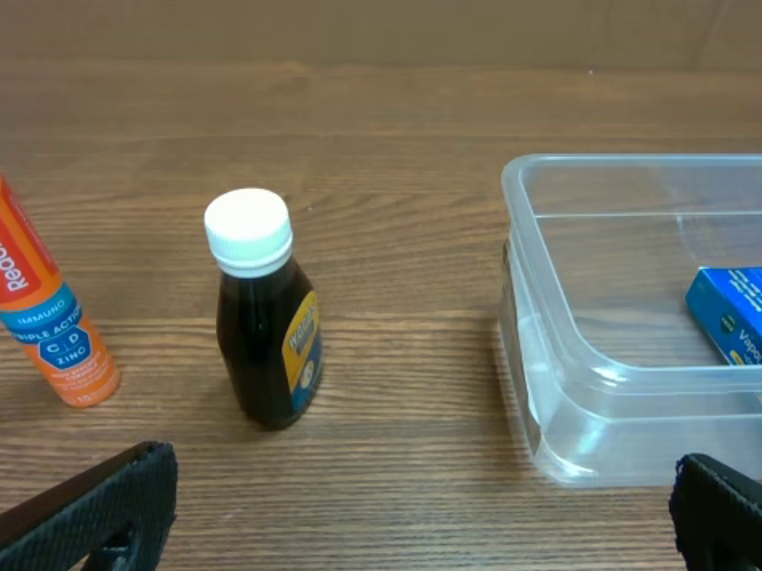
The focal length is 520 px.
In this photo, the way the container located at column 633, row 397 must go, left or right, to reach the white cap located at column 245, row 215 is left.
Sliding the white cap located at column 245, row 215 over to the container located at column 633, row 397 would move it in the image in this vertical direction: down.
